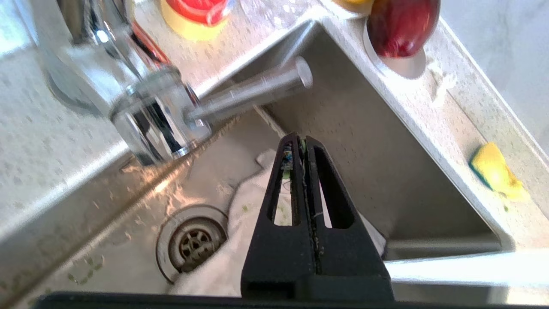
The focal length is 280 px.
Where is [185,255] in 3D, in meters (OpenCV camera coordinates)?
(-0.143, 0.160, 0.436)

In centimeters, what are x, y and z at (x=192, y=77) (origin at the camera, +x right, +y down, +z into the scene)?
(-8.7, -8.2, 29.2)

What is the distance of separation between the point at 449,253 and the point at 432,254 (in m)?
0.032

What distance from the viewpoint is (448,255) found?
461 millimetres

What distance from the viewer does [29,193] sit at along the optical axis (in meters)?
0.214

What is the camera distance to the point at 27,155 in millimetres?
223

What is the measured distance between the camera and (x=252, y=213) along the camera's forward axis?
0.475 meters

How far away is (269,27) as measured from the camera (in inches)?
13.59

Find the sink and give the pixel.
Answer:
[369,142]

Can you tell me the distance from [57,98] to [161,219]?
25.6cm

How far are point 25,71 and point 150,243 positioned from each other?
28.6 centimetres

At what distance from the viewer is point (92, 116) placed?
0.255 metres

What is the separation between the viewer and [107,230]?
41.9 centimetres

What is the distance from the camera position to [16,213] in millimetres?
207
